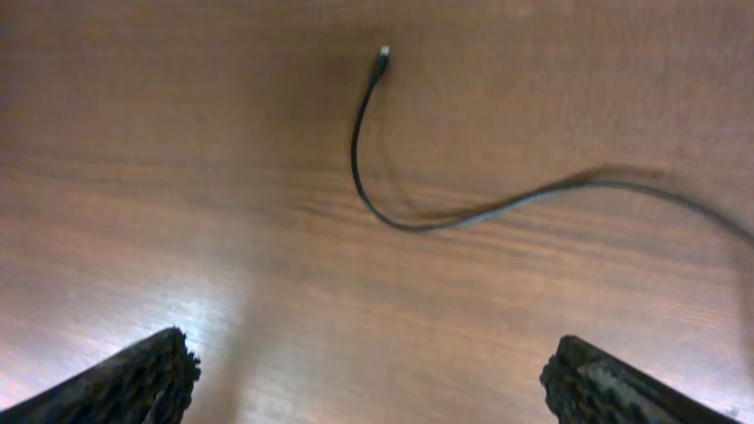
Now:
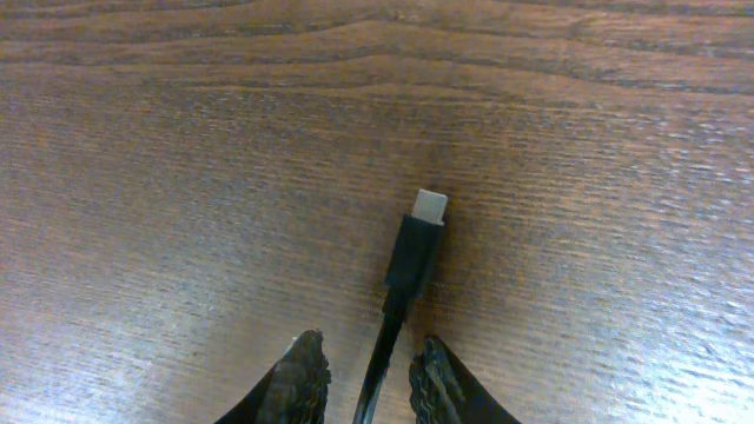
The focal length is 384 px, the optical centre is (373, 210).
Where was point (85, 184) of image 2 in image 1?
[258, 64]
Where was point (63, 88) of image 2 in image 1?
[255, 29]
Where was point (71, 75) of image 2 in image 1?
[259, 24]
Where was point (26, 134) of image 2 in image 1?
[234, 48]
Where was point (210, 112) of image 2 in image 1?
[314, 32]
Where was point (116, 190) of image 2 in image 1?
[271, 65]
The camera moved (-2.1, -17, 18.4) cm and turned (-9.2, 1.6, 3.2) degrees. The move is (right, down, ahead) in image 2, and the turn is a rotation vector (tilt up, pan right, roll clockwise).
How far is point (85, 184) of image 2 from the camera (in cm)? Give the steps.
Match in image 1: (258, 64)
Lens distortion: small
Without the rotation = (258, 64) rotated by (9.2, -1.6, -3.2) degrees = (226, -6)
Shift in y = -6 - 184 = -190 px
Pixels from centre = -6 - 210 = -216 px
Depth = (focal length × move down - pixels from centre × move ahead) / shift = (384 × (-17) - (-216) × 18.4) / (-190) = (-6528 - (-3974.4)) / (-190) = -2553.6 / (-190) = 13.4 cm
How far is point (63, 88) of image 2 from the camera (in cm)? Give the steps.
Match in image 1: (255, 29)
Lens distortion: small
Without the rotation = (255, 29) rotated by (9.2, -1.6, -3.2) degrees = (218, -47)
Shift in x = 218 - 63 = 155 px
Pixels from centre = 218 - 373 = -155 px
Depth = (focal length × move right - pixels from centre × move ahead) / shift = (384 × (-2.1) - (-155) × 18.4) / 155 = (-806.4 - (-2852)) / 155 = 2045.6 / 155 = 13.2 cm
